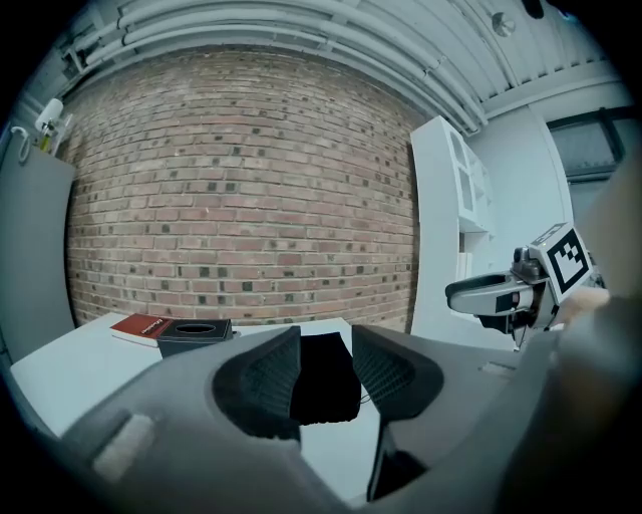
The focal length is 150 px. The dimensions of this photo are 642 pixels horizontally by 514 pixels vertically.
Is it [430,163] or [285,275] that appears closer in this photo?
[285,275]

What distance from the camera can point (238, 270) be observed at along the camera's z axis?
567 millimetres

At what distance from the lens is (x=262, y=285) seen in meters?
0.603

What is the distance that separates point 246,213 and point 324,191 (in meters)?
0.360

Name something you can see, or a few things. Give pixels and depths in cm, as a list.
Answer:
- bag (323, 380): 31.1 cm

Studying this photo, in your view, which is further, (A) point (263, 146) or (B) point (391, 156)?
(B) point (391, 156)

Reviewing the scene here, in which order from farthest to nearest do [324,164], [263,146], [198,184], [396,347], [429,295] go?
[429,295] > [324,164] > [263,146] > [198,184] > [396,347]

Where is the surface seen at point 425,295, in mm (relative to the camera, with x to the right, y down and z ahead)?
(606, 244, 779)

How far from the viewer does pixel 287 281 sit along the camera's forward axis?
0.639m

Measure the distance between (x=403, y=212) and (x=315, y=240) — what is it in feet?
1.959

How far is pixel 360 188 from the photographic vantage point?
0.743 meters

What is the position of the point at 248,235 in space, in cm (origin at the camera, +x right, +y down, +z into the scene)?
(-30.2, -7.7, 57.4)

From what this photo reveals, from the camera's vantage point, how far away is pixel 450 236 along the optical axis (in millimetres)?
641

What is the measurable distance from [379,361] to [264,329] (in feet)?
2.009

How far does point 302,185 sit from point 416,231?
777 mm

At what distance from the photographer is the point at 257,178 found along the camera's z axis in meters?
0.571

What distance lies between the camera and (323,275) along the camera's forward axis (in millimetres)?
695

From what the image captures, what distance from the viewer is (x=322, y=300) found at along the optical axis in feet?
2.296
